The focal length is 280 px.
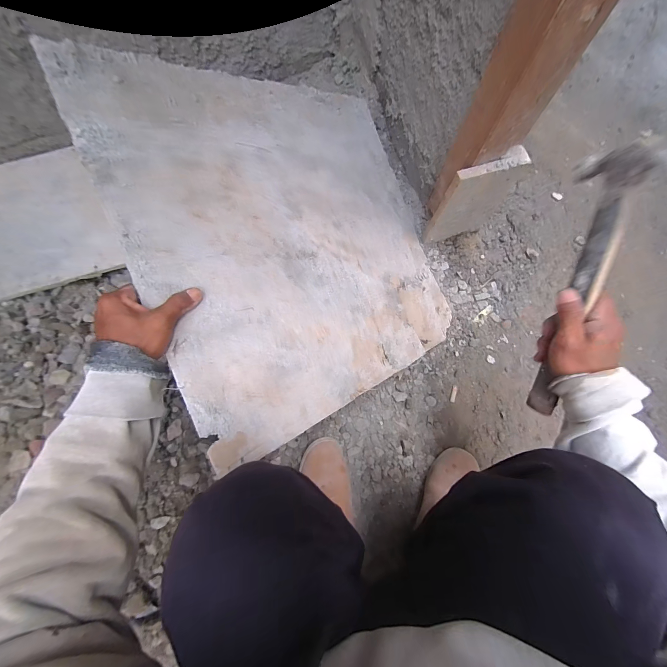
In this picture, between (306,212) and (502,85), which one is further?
(306,212)

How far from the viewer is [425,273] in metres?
0.639

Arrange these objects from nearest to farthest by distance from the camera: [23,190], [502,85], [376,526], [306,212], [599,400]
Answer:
[599,400]
[502,85]
[306,212]
[376,526]
[23,190]

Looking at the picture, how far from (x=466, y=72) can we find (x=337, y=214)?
0.273m

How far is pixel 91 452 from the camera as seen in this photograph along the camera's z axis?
26.2 cm

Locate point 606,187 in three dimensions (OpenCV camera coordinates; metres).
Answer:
(0.287, -0.154, 0.299)

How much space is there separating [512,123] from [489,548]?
20.89 inches

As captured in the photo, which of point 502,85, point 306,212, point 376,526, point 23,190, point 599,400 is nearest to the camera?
point 599,400

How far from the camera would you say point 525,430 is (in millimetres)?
604

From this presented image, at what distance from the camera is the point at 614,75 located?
828 millimetres

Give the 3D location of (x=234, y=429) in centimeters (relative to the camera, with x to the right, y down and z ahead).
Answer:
(-12.3, 11.9, 35.2)

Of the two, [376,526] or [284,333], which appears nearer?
[284,333]

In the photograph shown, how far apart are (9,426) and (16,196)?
0.534 meters

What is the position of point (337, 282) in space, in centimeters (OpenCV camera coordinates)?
(0.6, -9.0, 49.9)

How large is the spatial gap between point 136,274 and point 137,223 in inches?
2.64

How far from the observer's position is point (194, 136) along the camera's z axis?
415mm

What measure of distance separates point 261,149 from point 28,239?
22.09 inches

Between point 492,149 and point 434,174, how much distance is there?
14.3cm

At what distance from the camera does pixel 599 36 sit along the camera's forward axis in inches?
33.07

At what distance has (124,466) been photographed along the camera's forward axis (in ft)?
0.931

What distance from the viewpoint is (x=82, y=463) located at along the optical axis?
25.3 cm

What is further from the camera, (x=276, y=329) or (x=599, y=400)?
(x=276, y=329)

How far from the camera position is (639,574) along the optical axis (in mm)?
190
